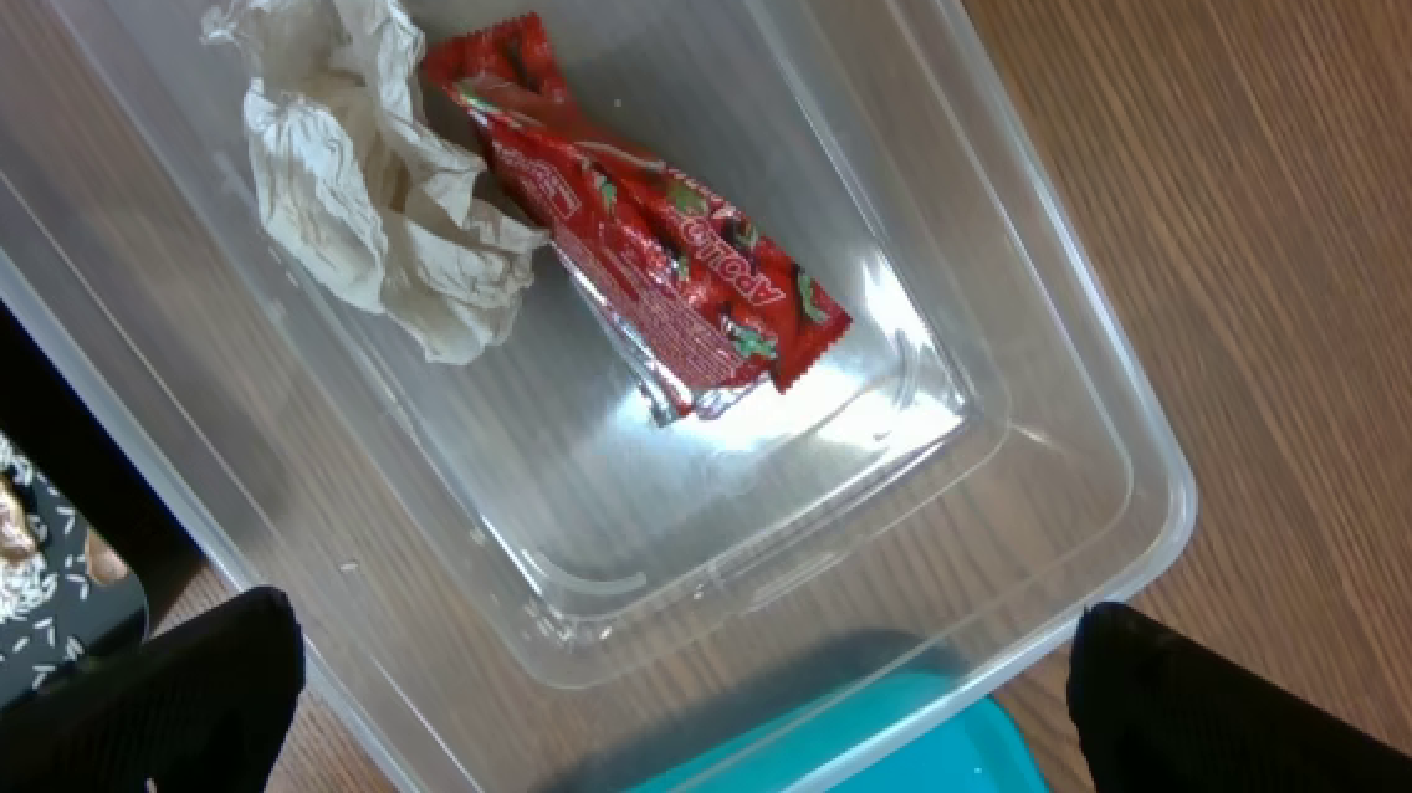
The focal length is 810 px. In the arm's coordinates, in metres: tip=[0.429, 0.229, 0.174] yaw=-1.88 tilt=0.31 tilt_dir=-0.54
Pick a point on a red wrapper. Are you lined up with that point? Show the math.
Red wrapper: at (722, 319)
Spot straight below the gripper: (651, 380)
Gap right in the image ≈ 0.020 m
Gap up in the image ≈ 0.021 m
Image right, in the arm's axes = (cos(yaw), sin(yaw)) = (cos(-1.88), sin(-1.88)) = (-0.304, -0.953)
Image up, in the arm's axes = (-sin(yaw), cos(yaw)) = (0.953, -0.304)
Move = gap right × image right + gap up × image up = 0.020 × (-0.304, -0.953) + 0.021 × (0.953, -0.304) = (0.014, -0.025) m
Target = tip + move = (0.429, 0.229) + (0.014, -0.025) = (0.443, 0.204) m
Distance to move = √(0.014² + (-0.025)²) = 0.029 m
Lined up (within 0.02 m)? 0.029 ≥ 0.02, so no
